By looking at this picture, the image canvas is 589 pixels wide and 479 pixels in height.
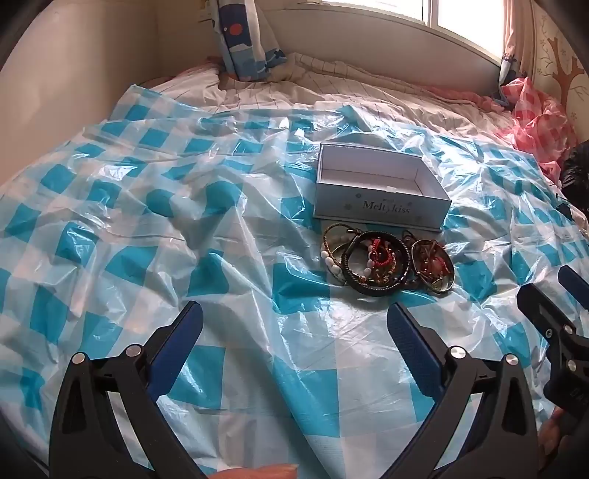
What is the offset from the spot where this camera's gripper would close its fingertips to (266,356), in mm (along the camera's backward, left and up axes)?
(-12, 18, -46)

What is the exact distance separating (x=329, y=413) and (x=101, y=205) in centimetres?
37.2

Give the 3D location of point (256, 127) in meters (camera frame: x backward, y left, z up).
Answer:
(-0.490, 0.085, 0.266)

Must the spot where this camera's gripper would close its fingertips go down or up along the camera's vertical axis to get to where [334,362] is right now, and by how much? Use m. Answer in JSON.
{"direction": "down", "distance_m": 0.059}

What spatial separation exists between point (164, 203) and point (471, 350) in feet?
1.318

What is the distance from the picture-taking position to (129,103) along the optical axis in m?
0.396

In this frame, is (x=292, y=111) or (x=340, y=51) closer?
(x=292, y=111)

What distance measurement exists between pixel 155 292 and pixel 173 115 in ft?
1.591

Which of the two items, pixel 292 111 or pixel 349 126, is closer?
pixel 349 126

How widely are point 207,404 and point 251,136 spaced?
0.499 m

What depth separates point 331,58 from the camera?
0.791 m

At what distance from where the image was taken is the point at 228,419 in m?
0.126

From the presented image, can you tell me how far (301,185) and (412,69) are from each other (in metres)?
1.061

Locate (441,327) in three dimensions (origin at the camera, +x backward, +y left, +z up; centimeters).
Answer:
(-17.2, -14.2, -8.4)

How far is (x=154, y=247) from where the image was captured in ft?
0.781

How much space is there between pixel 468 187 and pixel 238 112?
570 mm

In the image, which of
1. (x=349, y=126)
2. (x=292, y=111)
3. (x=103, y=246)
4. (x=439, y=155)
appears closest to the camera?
(x=103, y=246)

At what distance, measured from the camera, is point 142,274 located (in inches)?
8.35

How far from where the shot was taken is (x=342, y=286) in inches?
8.46

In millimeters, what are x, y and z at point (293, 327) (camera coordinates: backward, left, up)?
(-183, 0, -74)

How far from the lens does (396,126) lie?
51.4cm

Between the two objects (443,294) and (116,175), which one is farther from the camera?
(116,175)

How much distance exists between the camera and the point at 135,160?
350 mm

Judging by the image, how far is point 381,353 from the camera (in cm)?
15.7

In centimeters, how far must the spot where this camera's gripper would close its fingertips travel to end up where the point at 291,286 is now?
8.5

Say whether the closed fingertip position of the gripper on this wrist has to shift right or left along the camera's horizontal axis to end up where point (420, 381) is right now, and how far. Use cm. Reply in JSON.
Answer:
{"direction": "right", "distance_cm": 5.2}

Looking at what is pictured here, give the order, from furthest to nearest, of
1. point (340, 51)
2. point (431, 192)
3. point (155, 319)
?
1. point (340, 51)
2. point (431, 192)
3. point (155, 319)
